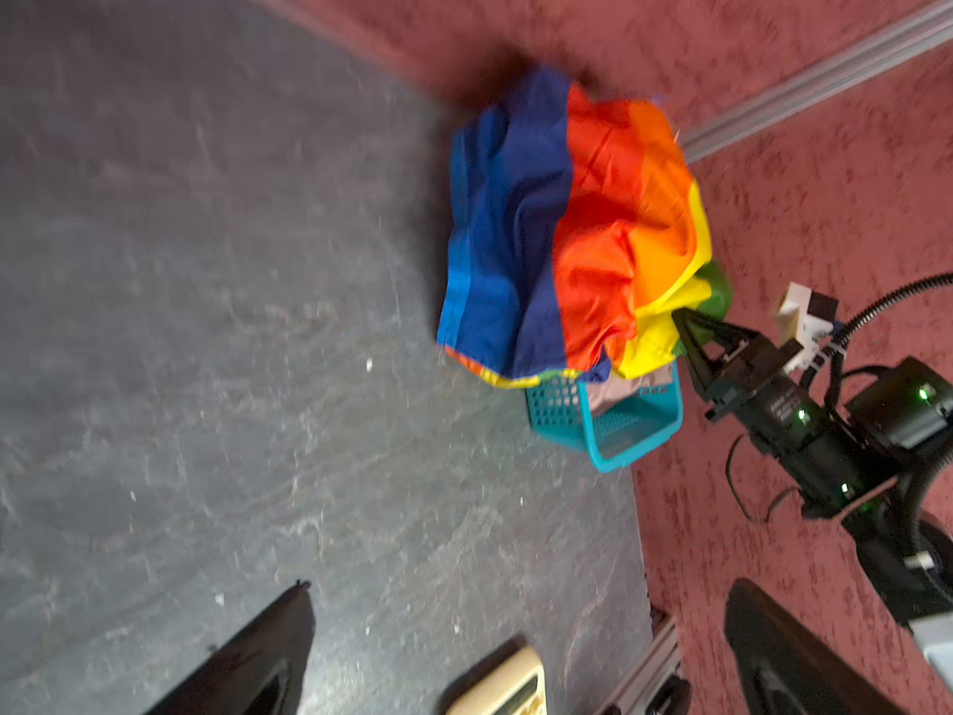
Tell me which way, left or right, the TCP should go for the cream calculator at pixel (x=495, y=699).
Left.
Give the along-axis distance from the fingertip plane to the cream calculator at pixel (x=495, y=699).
6.2 inches.
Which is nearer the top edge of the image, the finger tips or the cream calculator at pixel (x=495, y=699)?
The finger tips.
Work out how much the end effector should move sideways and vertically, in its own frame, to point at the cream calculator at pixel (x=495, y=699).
Left: 0.8 inches; down: 13.7 inches.
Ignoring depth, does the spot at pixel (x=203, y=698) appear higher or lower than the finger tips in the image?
Lower.
